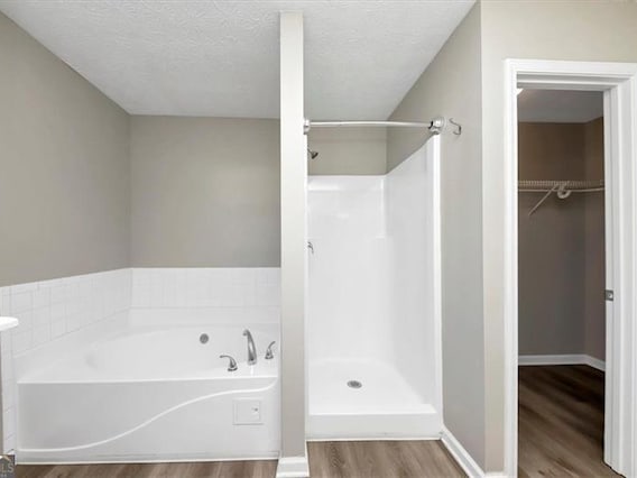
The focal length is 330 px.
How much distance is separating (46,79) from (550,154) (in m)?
4.12

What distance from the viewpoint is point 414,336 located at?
248 cm

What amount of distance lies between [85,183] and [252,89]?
1408 millimetres

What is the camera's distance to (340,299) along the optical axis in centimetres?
310

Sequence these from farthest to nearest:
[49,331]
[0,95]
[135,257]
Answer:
[135,257], [49,331], [0,95]

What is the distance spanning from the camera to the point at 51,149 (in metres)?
1.98

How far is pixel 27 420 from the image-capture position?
172 centimetres

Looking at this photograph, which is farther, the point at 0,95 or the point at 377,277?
the point at 377,277

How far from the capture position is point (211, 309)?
9.89 feet

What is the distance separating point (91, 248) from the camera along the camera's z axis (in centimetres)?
241

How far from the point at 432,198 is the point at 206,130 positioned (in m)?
2.15

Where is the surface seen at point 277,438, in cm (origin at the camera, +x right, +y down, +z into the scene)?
(-23, 111, 184)

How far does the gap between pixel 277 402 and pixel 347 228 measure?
1693mm

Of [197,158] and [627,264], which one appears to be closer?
[627,264]

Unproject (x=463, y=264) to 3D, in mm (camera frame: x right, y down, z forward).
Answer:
(768, 134, 1800)

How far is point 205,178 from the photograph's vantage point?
3.07 meters

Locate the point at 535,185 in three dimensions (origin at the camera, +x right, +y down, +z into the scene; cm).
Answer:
(198, -49, 313)

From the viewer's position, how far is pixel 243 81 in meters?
2.38

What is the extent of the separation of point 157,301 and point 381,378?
2.08m

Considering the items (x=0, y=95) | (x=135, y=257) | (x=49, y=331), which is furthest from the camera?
(x=135, y=257)

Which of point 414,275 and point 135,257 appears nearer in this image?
point 414,275

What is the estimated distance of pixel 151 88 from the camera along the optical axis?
8.09 ft

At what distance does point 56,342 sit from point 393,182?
9.03 ft
